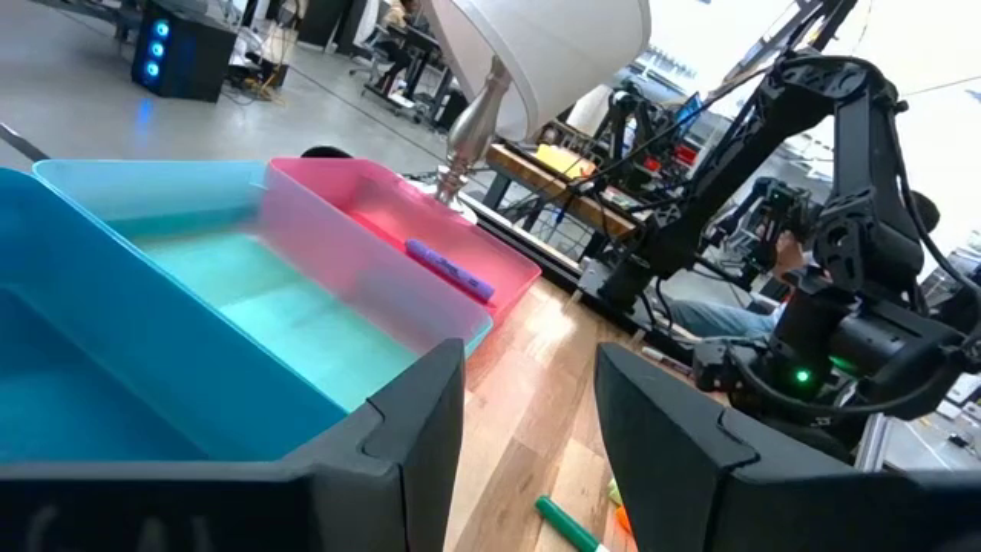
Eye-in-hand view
Aiming the end effector at the green marker at column 570, row 529 requires, in the camera image, a move down.
In the pointing direction, the distance still to close between the jaws and the green marker at column 570, row 529 is 15.0 centimeters.
The horizontal offset in the image from the tool tip to the green marker at column 570, row 529 is 4.0 centimeters right.
